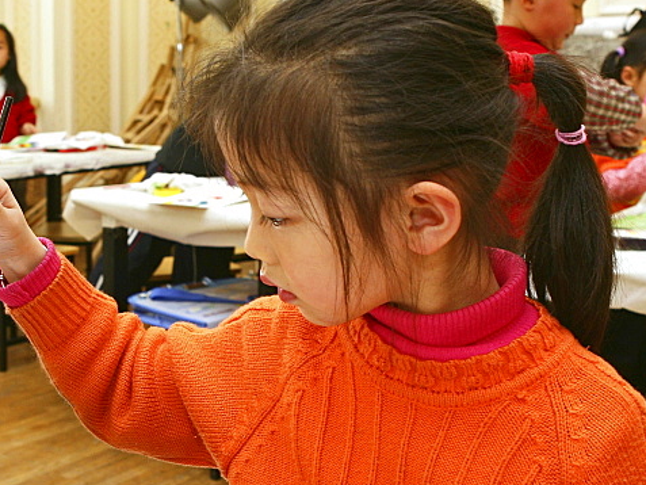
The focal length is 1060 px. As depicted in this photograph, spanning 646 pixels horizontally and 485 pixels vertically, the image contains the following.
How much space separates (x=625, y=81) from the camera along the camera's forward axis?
3.26 metres

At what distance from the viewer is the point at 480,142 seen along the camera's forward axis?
81 centimetres

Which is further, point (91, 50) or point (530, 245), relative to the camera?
point (91, 50)

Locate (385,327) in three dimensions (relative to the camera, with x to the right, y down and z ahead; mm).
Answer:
(51, 69, 864)

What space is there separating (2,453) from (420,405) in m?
2.35

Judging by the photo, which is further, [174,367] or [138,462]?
[138,462]

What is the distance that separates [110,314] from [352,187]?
0.88 feet

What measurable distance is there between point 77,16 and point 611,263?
556cm

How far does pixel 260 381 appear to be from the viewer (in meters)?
0.89

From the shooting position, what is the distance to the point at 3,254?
0.84 metres

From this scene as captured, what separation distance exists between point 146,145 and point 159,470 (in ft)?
7.84

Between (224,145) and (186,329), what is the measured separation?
21cm

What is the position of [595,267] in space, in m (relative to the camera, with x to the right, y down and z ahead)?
(0.23, 0.02, 0.91)

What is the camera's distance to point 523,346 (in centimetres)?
83

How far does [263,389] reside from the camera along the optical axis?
89 cm

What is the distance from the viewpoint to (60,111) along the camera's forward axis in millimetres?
5996

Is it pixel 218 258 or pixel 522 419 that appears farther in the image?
pixel 218 258

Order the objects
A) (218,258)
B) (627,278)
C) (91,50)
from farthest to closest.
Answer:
(91,50) > (218,258) > (627,278)

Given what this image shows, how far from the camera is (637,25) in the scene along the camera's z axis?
4.56 metres

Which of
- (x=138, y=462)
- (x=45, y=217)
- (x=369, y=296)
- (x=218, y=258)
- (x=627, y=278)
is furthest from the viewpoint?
(x=45, y=217)

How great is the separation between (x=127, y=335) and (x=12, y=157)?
10.4ft

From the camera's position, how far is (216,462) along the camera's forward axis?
0.93 metres

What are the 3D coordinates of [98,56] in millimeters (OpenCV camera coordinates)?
(-1310, -1081, 6241)
